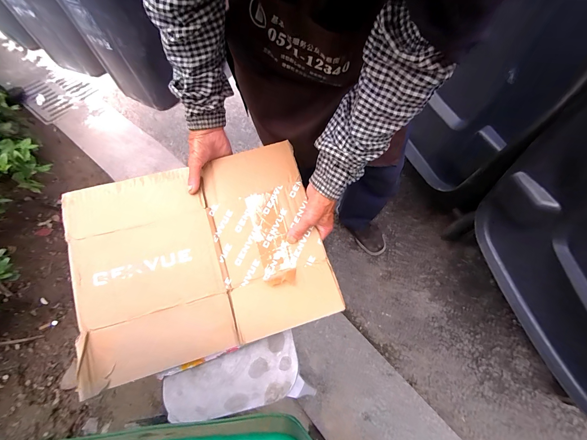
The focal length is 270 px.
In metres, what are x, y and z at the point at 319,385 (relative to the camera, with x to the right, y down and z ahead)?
(0.082, 0.519, 0.851)

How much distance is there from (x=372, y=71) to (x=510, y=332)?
989 mm

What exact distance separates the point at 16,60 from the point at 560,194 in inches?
114.16

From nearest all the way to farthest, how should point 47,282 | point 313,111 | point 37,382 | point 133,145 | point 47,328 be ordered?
1. point 313,111
2. point 37,382
3. point 47,328
4. point 47,282
5. point 133,145

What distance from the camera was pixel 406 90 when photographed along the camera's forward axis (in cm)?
35.6

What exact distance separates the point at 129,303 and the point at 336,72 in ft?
1.77

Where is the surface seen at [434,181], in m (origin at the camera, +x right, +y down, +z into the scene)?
(0.406, -0.111, 0.783)

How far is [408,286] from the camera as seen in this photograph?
3.260 ft

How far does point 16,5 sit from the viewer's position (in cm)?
148.1

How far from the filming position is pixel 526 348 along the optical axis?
0.86 m

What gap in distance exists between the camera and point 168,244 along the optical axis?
49.0cm

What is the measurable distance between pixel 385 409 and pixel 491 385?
1.079 feet

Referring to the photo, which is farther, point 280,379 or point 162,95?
point 162,95

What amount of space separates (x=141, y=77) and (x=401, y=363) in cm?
169.3

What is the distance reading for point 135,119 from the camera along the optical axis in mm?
1514

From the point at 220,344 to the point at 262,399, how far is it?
0.12 metres

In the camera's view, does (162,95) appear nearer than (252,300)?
No

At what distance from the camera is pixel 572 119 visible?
0.47 m

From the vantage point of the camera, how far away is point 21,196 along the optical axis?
1.08m

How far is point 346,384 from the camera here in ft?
2.78

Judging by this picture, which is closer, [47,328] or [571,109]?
[571,109]

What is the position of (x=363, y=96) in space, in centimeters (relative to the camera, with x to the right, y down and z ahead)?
(9.8, -17.3, 38.0)

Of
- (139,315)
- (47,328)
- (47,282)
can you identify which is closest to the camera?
(139,315)
